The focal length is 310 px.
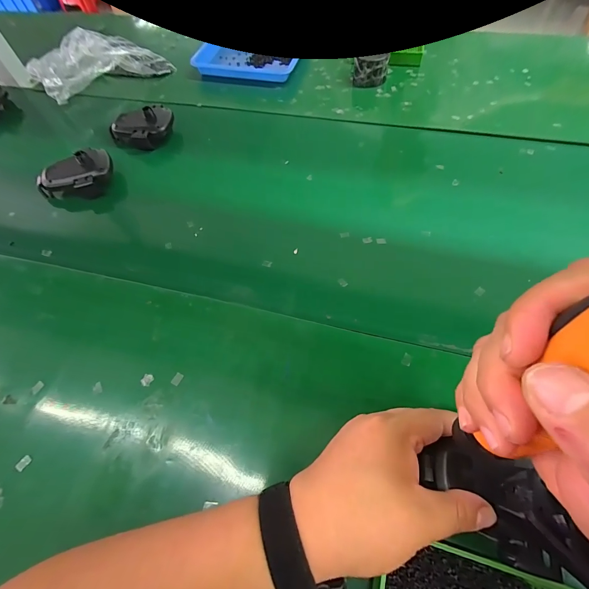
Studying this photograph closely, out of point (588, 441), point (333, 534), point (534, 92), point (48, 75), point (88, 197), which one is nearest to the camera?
point (588, 441)

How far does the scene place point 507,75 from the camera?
589mm

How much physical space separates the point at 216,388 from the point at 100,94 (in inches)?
29.03

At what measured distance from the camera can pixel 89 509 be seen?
10.67 inches

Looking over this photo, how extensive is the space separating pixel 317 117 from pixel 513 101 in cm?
34.3

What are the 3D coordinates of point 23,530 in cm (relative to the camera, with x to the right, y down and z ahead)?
(-23.4, 20.4, 26.9)

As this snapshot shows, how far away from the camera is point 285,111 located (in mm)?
585

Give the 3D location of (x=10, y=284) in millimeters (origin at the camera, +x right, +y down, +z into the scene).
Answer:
(-395, -14, 434)

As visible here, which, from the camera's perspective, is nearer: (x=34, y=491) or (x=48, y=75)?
(x=34, y=491)

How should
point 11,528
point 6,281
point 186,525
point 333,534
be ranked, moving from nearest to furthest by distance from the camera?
point 333,534 → point 186,525 → point 11,528 → point 6,281

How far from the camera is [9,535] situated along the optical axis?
0.879 ft

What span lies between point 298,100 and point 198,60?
259mm

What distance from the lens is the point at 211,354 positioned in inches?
13.56

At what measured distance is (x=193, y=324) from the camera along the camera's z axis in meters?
0.363

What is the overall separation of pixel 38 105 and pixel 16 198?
0.255 meters

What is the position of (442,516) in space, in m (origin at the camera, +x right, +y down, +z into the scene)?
(0.092, 0.138, 0.194)

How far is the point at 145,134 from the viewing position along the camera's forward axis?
537mm

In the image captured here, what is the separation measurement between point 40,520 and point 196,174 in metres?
0.473

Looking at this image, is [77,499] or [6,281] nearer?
[77,499]

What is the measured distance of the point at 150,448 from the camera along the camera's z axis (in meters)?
0.296

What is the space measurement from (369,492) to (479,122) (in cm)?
60.4

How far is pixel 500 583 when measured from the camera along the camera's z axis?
0.221 meters

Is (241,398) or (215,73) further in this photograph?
(215,73)
